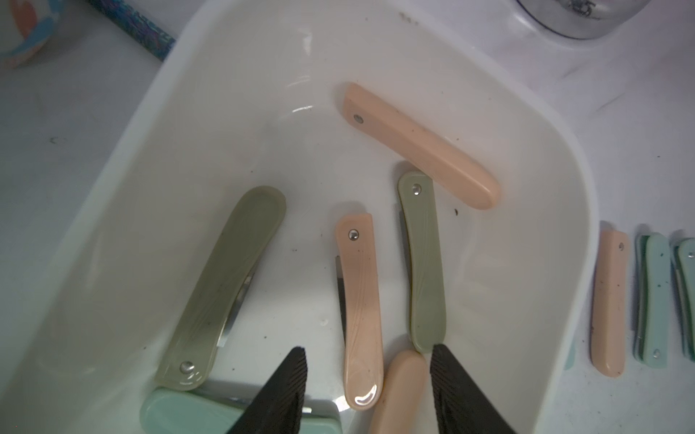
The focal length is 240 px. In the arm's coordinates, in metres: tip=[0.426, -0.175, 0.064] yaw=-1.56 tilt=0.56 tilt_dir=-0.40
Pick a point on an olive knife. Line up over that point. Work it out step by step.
Olive knife: pixel (423, 262)
Where the gripper would land: (343, 322)
Error right in the picture ≈ 0.045 m
Error up in the picture ≈ 0.029 m
Picture right, in the arm's axes = (cos(yaw), sin(yaw)) = (cos(-1.56), sin(-1.56)) = (0.011, -1.000)
Picture up, in the arm's axes = (-sin(yaw), cos(yaw)) = (1.000, 0.011)
Move = error right × picture right + error up × picture up = 0.045 × (0.011, -1.000) + 0.029 × (1.000, 0.011) = (0.029, -0.045) m
New position = tip + move = (0.426, -0.175) + (0.029, -0.045) = (0.455, -0.220) m
Distance to move = √(0.029² + (-0.045)²) = 0.054 m
Lined up before moving (within 0.02 m)? 0.054 ≥ 0.02, so no
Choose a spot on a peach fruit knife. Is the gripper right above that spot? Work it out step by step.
Peach fruit knife: pixel (359, 312)
Where the gripper would land: (343, 322)
Error right in the picture ≈ 0.009 m
Error up in the picture ≈ 0.004 m
Picture right, in the arm's axes = (cos(yaw), sin(yaw)) = (cos(-1.56), sin(-1.56)) = (0.011, -1.000)
Picture up, in the arm's axes = (-sin(yaw), cos(yaw)) = (1.000, 0.011)
Move = error right × picture right + error up × picture up = 0.009 × (0.011, -1.000) + 0.004 × (1.000, 0.011) = (0.004, -0.009) m
New position = tip + move = (0.426, -0.175) + (0.004, -0.009) = (0.430, -0.184) m
Distance to move = √(0.004² + (-0.009)²) = 0.010 m
Lined up (within 0.02 m)? 0.010 < 0.02, so yes
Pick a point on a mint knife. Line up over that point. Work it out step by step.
Mint knife: pixel (180, 411)
Where the gripper would land: (343, 322)
Error right in the picture ≈ -0.075 m
Error up in the picture ≈ -0.031 m
Picture right, in the arm's axes = (cos(yaw), sin(yaw)) = (cos(-1.56), sin(-1.56)) = (0.011, -1.000)
Picture up, in the arm's axes = (-sin(yaw), cos(yaw)) = (1.000, 0.011)
Move = error right × picture right + error up × picture up = -0.075 × (0.011, -1.000) + (-0.031) × (1.000, 0.011) = (-0.032, 0.075) m
New position = tip + move = (0.426, -0.175) + (-0.032, 0.075) = (0.394, -0.100) m
Distance to move = √((-0.032)² + 0.075²) = 0.082 m
Lined up before moving (within 0.02 m)? 0.082 ≥ 0.02, so no
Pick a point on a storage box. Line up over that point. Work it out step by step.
Storage box: pixel (556, 187)
Where the gripper would land: (343, 322)
Error right in the picture ≈ 0.089 m
Error up in the picture ≈ 0.063 m
Picture right, in the arm's axes = (cos(yaw), sin(yaw)) = (cos(-1.56), sin(-1.56)) = (0.011, -1.000)
Picture up, in the arm's axes = (-sin(yaw), cos(yaw)) = (1.000, 0.011)
Move = error right × picture right + error up × picture up = 0.089 × (0.011, -1.000) + 0.063 × (1.000, 0.011) = (0.064, -0.088) m
New position = tip + move = (0.426, -0.175) + (0.064, -0.088) = (0.490, -0.263) m
Distance to move = √(0.064² + (-0.088)²) = 0.109 m
Lined up before moving (within 0.02 m)? 0.109 ≥ 0.02, so no
